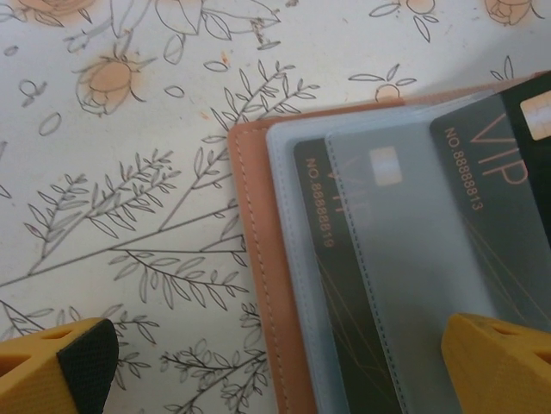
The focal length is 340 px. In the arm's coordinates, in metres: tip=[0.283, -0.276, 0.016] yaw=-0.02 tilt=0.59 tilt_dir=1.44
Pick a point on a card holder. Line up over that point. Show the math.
Card holder: at (258, 285)
Where the gripper would land: (277, 328)
Error right in the image ≈ -0.005 m
Error up in the image ≈ 0.012 m
Image right, in the arm's axes = (cos(yaw), sin(yaw)) = (cos(-0.02), sin(-0.02)) = (1.000, -0.020)
Image up, in the arm's axes = (-sin(yaw), cos(yaw)) = (0.020, 1.000)
Move = error right * image right + error up * image up = -0.005 * (1.000, -0.020) + 0.012 * (0.020, 1.000) = (-0.005, 0.012) m
Goal = tip + move = (0.283, -0.276) + (-0.005, 0.012) = (0.278, -0.264) m
Length of the move = sqrt((-0.005)^2 + 0.012^2) = 0.013 m
Already lined up (within 0.02 m)? 0.013 < 0.02, so yes
